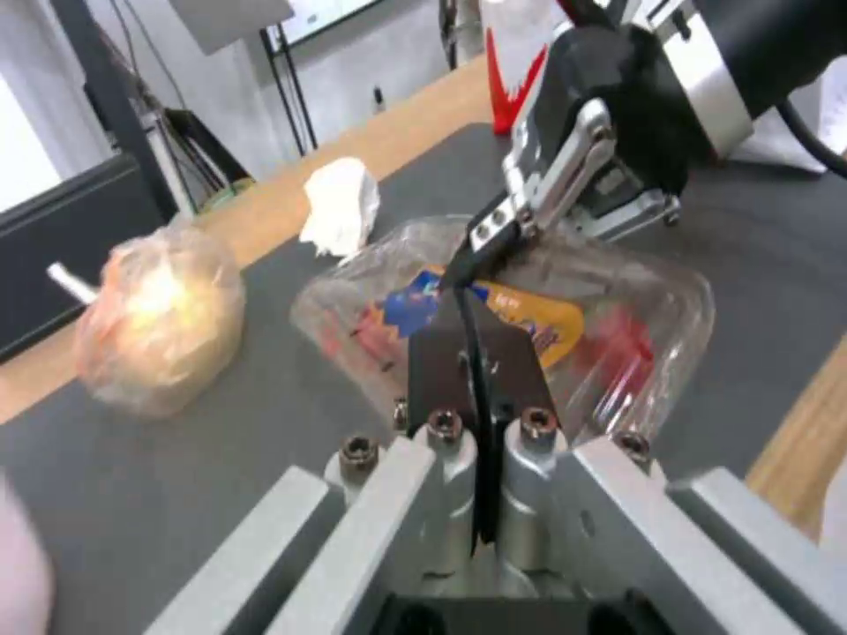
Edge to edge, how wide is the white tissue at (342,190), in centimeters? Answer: About 5.6cm
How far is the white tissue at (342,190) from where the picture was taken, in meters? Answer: About 0.342m
